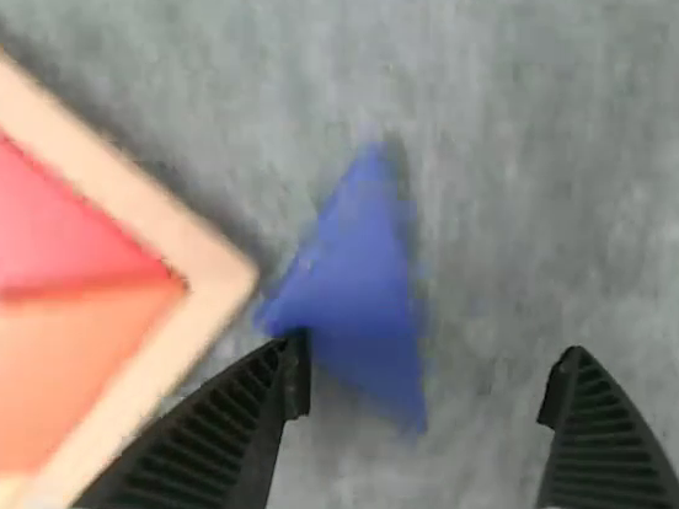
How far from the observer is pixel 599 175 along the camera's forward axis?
0.139 meters

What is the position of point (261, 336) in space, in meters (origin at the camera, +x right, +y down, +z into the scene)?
(-0.018, 0.019, 0.131)

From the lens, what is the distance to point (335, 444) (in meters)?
0.140

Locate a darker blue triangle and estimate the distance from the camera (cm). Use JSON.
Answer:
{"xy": [364, 290], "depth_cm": 13.0}

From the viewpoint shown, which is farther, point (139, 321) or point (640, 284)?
point (640, 284)

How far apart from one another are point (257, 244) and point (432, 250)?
0.042 meters

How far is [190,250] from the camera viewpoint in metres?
0.117

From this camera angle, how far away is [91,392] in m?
0.119

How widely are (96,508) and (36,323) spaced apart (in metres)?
0.052

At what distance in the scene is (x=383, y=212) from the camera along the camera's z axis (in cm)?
12.6

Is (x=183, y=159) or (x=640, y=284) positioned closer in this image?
(x=183, y=159)

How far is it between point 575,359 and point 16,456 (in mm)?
118

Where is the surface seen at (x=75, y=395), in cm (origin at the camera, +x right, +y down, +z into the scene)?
(-5.6, 3.0, 11.8)

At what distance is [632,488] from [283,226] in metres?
0.082

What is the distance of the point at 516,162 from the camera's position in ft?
0.441

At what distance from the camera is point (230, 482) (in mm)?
86

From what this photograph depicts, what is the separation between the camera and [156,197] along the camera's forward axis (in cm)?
11.4
